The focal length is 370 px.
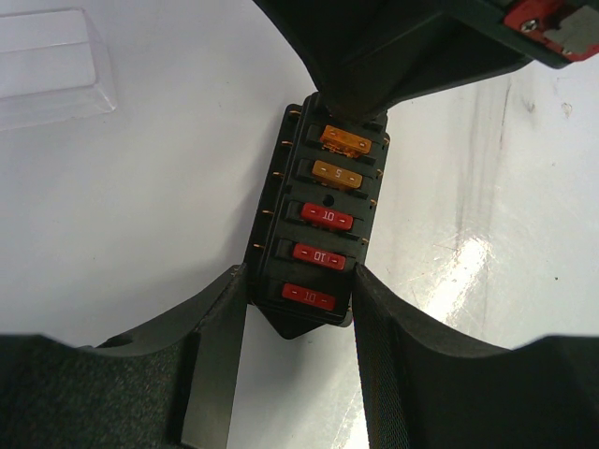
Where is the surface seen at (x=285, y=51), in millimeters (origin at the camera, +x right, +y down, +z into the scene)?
(-6, -85, 177)

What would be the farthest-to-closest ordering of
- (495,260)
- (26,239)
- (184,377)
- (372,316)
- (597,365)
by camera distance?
(495,260), (26,239), (372,316), (184,377), (597,365)

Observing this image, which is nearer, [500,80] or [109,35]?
[109,35]

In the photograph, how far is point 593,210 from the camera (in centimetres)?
19.3

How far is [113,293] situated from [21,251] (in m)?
0.04

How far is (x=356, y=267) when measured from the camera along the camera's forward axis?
13.9cm

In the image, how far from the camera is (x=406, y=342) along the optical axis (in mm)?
73

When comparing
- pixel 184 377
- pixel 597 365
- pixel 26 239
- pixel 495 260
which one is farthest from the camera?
pixel 495 260

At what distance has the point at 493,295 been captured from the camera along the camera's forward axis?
17.6cm

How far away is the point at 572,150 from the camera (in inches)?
7.74

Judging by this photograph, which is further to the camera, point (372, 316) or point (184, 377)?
point (372, 316)

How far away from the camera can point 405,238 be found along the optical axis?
0.568ft

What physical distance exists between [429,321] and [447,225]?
3.95 inches

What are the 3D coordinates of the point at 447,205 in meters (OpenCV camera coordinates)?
(0.073, -0.010, 0.179)

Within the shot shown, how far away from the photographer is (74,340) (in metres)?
0.14

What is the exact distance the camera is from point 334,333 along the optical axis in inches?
6.34

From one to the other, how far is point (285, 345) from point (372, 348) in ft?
0.20

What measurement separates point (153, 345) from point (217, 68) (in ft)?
0.46

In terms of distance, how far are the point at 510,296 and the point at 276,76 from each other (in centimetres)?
15.6

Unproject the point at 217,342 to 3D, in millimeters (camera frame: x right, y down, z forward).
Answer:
(-21, 30, 93)

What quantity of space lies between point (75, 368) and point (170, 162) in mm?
132

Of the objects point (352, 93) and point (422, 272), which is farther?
point (422, 272)

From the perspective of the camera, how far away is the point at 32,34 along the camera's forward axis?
0.522 feet
